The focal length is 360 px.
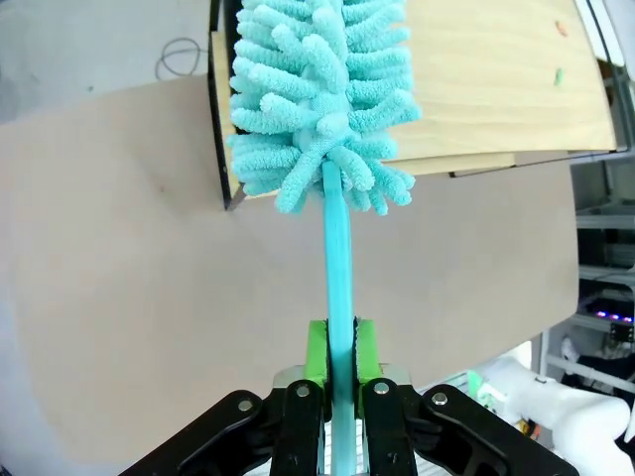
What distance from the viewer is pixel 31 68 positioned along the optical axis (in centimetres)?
105.9

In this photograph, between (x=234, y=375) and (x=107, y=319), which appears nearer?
(x=107, y=319)

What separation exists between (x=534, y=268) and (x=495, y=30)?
2.004 ft

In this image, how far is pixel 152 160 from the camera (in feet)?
1.594

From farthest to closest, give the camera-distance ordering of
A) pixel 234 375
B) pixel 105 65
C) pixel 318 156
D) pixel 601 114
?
pixel 105 65, pixel 234 375, pixel 601 114, pixel 318 156

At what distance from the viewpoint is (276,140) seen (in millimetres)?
136

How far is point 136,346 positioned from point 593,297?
2.461 meters

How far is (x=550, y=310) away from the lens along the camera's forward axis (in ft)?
2.381

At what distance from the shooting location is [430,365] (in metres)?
0.634

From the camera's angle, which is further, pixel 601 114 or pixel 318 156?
pixel 601 114

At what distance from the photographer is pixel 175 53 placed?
126.4 centimetres

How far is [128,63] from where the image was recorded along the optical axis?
1.211m

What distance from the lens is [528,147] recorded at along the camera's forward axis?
0.249 m

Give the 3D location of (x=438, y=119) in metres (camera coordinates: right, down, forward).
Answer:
(0.081, -0.084, 0.225)

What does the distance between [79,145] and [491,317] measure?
2.653ft

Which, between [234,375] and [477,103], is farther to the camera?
[234,375]

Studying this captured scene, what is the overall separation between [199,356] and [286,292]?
0.560ft

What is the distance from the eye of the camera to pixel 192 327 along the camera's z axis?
51.7 cm

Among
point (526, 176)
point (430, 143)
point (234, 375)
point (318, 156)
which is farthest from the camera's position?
point (526, 176)

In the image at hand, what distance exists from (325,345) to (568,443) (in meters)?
0.711

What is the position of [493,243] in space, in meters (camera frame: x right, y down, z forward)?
(0.348, 0.000, 0.659)

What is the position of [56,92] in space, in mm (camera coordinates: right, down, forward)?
(-1090, -627, 1120)

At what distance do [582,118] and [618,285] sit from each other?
7.426 feet
